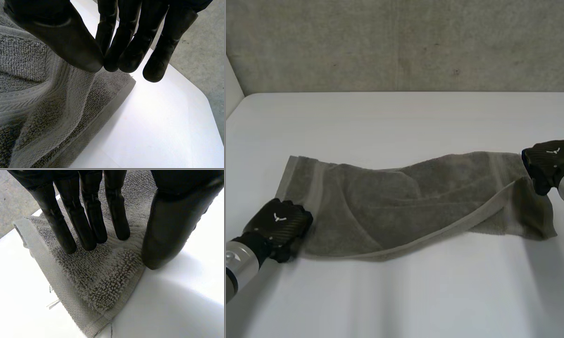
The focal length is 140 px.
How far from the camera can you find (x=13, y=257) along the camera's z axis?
27.8 cm

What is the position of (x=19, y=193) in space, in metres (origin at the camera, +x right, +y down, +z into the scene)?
(-0.388, -0.256, 0.568)

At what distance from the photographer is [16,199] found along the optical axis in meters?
0.568

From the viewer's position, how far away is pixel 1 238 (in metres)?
0.553

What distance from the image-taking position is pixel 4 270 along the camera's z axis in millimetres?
248

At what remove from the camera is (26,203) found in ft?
1.934

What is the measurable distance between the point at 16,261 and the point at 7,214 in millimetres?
430

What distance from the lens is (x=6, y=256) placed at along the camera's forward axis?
1.006 ft

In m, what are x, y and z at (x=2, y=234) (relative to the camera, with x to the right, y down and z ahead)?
(-0.458, -0.088, 0.570)

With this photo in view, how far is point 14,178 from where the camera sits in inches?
21.46

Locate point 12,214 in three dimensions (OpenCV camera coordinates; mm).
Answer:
(-420, -172, 571)

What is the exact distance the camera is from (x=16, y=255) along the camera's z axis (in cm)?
28.0

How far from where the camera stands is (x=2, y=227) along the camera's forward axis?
563 millimetres

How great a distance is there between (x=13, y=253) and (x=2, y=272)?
6.3 centimetres
